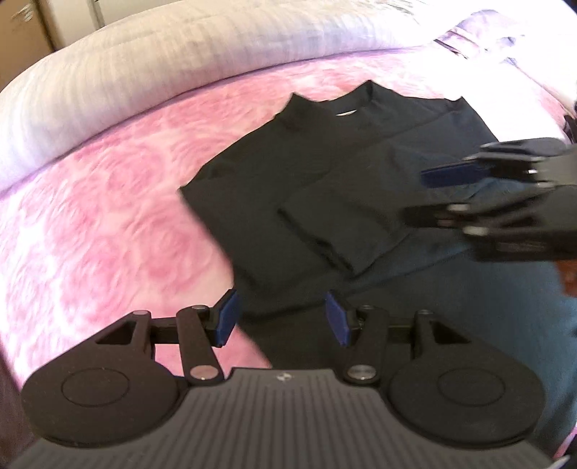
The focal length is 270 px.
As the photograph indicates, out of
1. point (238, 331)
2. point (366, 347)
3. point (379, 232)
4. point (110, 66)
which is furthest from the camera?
point (110, 66)

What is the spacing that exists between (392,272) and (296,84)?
0.353 m

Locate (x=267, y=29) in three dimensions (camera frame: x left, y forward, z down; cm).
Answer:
(2.9, 40.3, -38.1)

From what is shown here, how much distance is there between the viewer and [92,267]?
0.832 feet

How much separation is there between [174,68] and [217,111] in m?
0.130

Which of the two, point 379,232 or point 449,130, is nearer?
point 379,232

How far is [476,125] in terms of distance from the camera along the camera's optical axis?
1.204 feet

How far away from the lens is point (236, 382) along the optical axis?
6.0 cm

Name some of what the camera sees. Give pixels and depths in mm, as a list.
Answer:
- black shirt [324, 173]: 304 mm
- pink rose-patterned bedspread [108, 201]: 304 mm

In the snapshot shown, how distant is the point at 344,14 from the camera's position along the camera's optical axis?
44.5 cm

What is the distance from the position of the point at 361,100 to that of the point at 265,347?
381mm

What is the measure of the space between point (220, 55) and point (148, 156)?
23.1cm

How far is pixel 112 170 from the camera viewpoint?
333 millimetres

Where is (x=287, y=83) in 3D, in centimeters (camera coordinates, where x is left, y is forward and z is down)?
(-0.8, 41.9, -25.9)

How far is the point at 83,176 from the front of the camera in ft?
1.096

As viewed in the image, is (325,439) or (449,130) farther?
(449,130)

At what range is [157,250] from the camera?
0.260 metres

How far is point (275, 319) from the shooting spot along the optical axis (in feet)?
0.718
